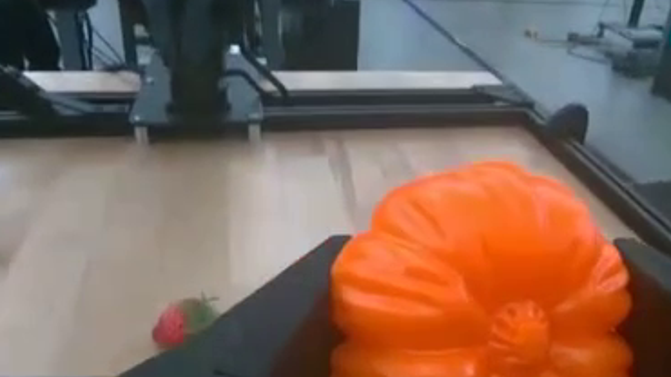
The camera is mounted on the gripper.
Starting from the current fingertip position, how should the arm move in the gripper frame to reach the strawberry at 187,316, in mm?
140 mm to the left / 137 mm down / 188 mm forward

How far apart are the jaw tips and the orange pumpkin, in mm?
25 mm

